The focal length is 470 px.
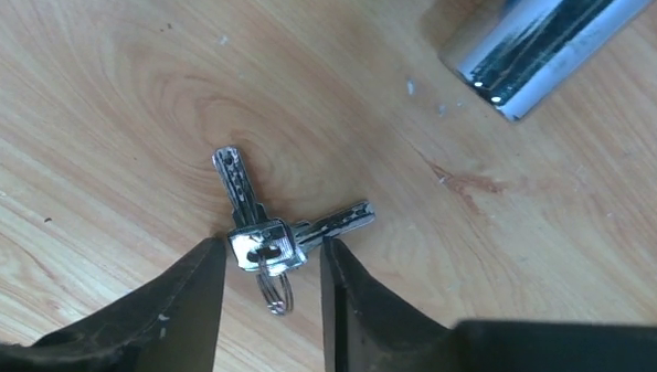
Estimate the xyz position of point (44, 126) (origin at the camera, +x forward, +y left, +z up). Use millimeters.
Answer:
(121, 76, 16)

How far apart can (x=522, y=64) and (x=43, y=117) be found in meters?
0.117

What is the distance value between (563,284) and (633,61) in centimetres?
7.7

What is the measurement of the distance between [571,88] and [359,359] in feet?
0.318

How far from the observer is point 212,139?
0.127 meters

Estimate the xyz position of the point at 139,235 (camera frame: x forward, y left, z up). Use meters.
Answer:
(0.143, 0.059, -0.016)

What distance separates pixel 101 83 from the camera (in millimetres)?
116

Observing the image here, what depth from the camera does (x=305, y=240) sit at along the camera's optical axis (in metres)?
0.143

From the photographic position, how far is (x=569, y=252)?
15.9 centimetres

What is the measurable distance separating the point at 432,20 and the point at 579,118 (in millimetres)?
50

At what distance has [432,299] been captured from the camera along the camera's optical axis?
16.7 cm

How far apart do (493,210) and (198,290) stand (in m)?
0.090

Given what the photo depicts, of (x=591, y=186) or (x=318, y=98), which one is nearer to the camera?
(x=318, y=98)

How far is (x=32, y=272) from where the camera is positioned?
0.485 ft

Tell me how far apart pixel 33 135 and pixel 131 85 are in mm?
33

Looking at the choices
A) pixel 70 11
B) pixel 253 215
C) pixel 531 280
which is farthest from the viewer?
pixel 531 280

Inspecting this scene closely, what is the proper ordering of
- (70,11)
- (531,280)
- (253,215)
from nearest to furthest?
(70,11) → (253,215) → (531,280)

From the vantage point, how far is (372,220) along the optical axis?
0.472 feet

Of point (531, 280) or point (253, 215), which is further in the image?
point (531, 280)

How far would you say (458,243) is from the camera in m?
0.154

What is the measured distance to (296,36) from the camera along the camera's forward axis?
0.114m

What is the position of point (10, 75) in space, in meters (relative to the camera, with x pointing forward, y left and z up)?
(0.113, 0.081, 0.028)

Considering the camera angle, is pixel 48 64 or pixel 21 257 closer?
pixel 48 64
